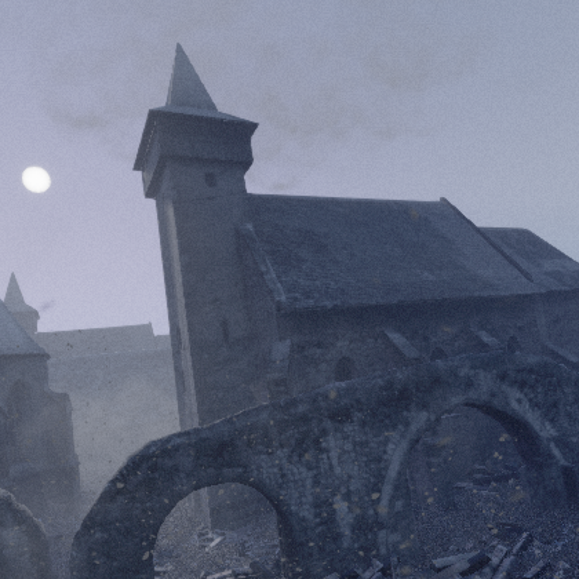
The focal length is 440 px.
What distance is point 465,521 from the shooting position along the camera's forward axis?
482 inches

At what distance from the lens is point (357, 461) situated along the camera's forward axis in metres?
10.3

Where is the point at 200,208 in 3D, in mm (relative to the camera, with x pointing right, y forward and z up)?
(-3443, 17220, 3070)

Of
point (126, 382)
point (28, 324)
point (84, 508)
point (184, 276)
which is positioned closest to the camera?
point (184, 276)

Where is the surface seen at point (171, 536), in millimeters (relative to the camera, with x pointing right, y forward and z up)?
(-3785, 13501, -7947)

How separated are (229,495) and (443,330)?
10.3m

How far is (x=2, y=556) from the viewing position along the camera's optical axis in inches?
327

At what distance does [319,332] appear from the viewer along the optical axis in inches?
601

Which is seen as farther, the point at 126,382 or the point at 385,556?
the point at 126,382

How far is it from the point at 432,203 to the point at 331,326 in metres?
12.9

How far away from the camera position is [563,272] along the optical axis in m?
23.4

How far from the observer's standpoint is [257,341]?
16.4 m

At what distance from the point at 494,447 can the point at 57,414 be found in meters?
18.8

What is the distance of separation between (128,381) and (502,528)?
31.7 meters

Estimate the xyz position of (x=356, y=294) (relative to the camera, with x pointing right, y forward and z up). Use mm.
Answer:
(2456, 16381, -213)

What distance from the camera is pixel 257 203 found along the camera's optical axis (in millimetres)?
19833

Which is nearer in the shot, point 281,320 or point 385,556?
point 385,556

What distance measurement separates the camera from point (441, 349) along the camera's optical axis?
17511mm

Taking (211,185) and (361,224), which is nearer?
(211,185)

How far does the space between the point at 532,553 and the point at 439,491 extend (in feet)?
13.2

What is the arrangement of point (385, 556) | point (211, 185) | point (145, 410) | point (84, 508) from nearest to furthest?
1. point (385, 556)
2. point (211, 185)
3. point (84, 508)
4. point (145, 410)

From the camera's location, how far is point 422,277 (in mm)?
18627

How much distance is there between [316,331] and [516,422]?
6597 mm
